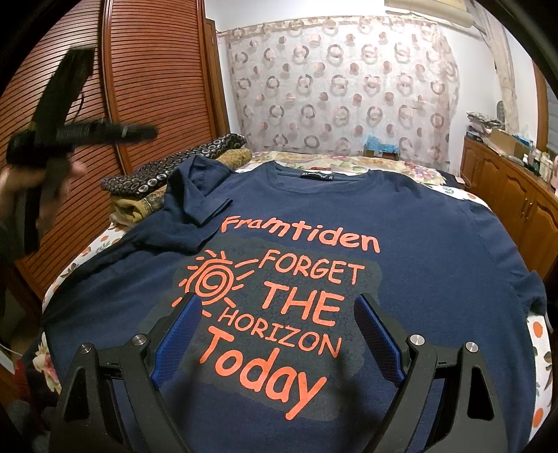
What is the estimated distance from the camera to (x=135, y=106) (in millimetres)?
690

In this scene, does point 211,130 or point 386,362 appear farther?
point 211,130

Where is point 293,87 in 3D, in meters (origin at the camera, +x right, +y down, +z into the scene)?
(0.136, -1.374, 1.658)

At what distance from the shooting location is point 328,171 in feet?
3.89

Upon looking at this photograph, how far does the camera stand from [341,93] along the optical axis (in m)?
1.55

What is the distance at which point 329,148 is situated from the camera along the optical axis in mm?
1916

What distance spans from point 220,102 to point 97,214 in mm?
1040

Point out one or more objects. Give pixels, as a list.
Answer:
- bed (541, 335)

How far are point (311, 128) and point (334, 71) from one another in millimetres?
625

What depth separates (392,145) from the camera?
5.246 feet

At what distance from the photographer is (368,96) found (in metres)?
1.48

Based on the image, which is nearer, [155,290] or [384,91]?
[155,290]

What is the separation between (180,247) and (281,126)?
198.2 centimetres

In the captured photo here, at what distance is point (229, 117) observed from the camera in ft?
6.34

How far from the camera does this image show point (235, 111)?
77.83 inches

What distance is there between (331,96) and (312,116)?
0.883 ft

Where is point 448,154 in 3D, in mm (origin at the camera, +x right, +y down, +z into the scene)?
(1540, -743, 1409)
